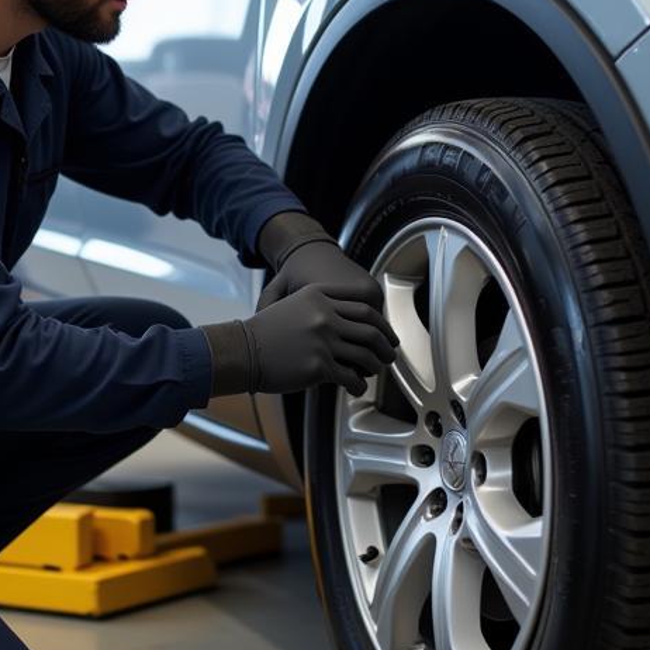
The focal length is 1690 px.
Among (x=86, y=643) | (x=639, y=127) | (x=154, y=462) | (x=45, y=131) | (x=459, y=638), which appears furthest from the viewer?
(x=154, y=462)

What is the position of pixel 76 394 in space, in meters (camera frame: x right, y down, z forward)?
(-0.26, 0.07, 1.78)

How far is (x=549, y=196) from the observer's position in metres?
1.59

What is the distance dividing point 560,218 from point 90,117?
2.86ft

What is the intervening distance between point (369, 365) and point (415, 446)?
108 millimetres

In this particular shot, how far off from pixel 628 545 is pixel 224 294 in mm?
1047

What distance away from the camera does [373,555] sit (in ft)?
6.43

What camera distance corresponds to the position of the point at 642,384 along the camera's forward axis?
1.51 m

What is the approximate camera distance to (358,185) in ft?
7.27

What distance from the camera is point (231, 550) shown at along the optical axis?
316cm

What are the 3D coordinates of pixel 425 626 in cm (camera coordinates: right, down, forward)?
(11, 34, 195)

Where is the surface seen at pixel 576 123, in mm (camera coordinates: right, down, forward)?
(247, -199, 1669)

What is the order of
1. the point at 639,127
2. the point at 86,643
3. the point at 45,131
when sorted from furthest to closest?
the point at 86,643
the point at 45,131
the point at 639,127

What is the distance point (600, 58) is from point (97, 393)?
63cm

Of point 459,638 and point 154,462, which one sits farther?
point 154,462

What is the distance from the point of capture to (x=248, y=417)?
237cm

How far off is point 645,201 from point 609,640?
15.3 inches

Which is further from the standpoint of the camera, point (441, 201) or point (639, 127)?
point (441, 201)

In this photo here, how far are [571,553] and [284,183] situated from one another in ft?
2.69

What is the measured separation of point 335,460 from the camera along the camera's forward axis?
6.61 ft

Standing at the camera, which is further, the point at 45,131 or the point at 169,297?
the point at 169,297

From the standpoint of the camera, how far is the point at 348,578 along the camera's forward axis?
1977 millimetres

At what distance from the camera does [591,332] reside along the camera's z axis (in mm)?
1528
